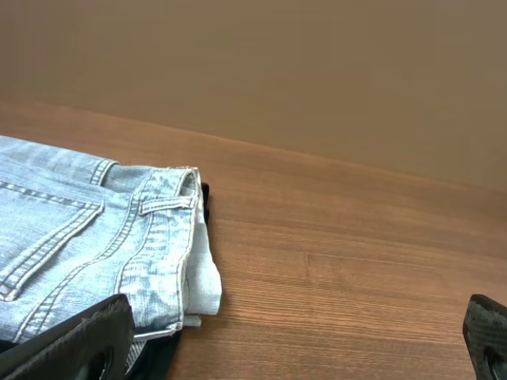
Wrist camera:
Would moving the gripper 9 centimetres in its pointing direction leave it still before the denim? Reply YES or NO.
YES
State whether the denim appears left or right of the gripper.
Confirmed: left.
